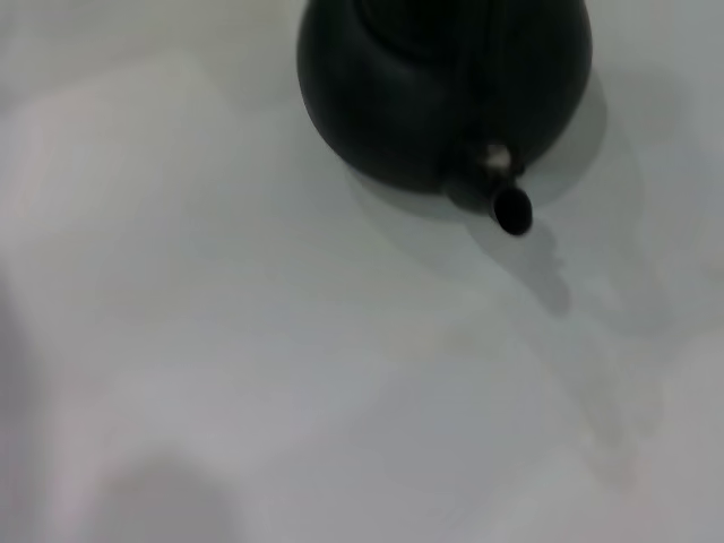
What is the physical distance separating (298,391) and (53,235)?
151mm

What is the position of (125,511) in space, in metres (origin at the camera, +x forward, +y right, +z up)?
(0.297, -0.105, -0.102)

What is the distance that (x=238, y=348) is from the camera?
32.2cm

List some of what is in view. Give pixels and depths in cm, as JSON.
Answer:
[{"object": "teapot", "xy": [444, 79], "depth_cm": 26.5}]

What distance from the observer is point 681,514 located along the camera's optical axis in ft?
0.937

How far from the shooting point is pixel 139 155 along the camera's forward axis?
36.5 cm

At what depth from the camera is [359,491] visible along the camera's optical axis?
295 millimetres

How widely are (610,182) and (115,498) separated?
0.274 metres

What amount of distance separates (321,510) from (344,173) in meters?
0.165

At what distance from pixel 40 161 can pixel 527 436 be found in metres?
0.284

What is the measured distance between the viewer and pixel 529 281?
0.327 metres

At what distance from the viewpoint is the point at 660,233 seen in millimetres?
332

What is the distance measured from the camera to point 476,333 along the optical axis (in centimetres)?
31.9

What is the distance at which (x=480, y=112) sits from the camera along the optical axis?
270 millimetres

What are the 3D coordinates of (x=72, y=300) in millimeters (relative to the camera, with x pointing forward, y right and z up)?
(335, -144, -13)
